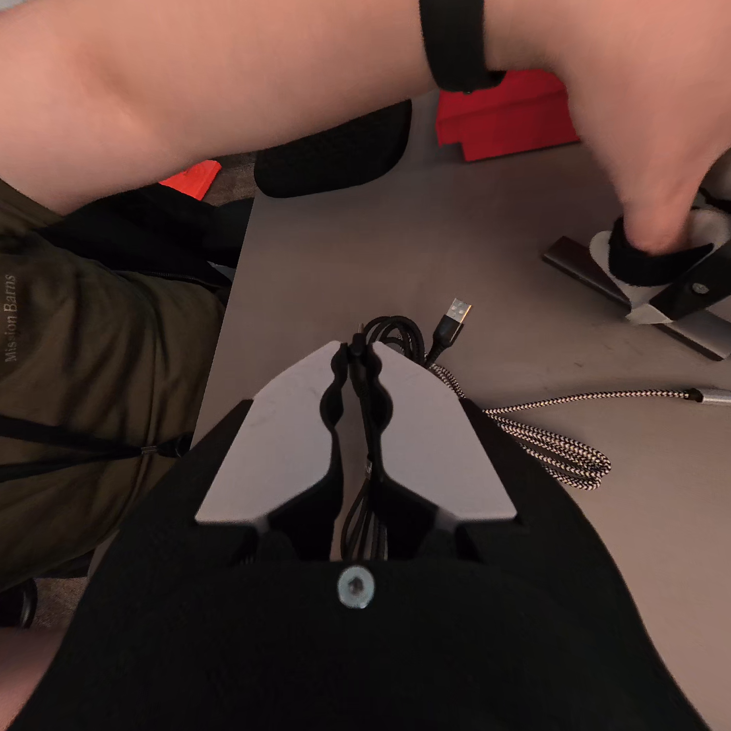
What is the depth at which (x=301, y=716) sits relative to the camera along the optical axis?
3.9cm

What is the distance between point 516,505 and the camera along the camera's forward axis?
67 millimetres

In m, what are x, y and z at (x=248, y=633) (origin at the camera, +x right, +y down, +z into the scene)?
(-0.017, 0.038, 0.045)

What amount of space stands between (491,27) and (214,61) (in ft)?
0.334

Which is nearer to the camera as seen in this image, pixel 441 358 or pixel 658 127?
pixel 658 127

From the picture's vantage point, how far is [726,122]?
3.90 inches

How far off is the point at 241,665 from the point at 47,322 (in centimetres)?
37.4

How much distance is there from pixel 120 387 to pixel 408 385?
36.6cm

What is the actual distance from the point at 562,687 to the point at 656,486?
0.210 metres

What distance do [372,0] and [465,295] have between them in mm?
187

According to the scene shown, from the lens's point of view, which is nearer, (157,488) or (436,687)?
(436,687)

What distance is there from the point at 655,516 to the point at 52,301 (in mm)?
488

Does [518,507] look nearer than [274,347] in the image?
Yes

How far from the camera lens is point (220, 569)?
5.6 cm

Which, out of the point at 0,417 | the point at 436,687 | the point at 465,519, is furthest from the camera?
the point at 0,417

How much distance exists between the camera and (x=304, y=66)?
4.76 inches

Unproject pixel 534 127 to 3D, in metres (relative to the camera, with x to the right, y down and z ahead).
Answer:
(0.131, -0.185, 0.249)

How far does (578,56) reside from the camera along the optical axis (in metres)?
0.095

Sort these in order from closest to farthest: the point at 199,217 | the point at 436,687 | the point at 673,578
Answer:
the point at 436,687 → the point at 673,578 → the point at 199,217

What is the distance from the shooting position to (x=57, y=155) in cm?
19.4

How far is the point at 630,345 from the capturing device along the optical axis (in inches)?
8.38

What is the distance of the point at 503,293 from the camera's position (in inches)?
9.90

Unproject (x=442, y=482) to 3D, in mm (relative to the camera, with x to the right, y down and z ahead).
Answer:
(17, 26, 71)
